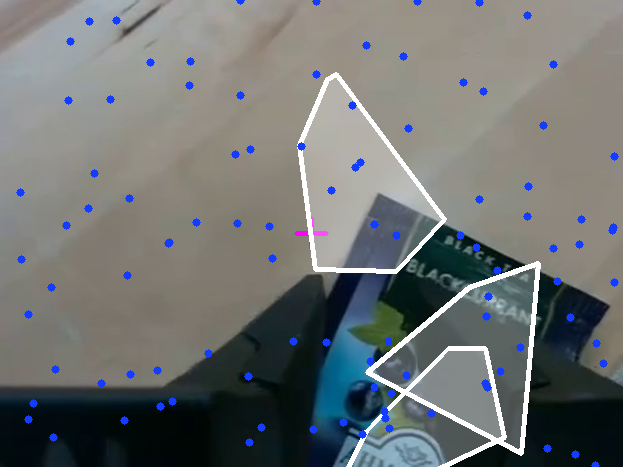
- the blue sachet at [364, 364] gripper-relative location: 0.1 inches to the left; 0.4 inches down; 0.4 inches back
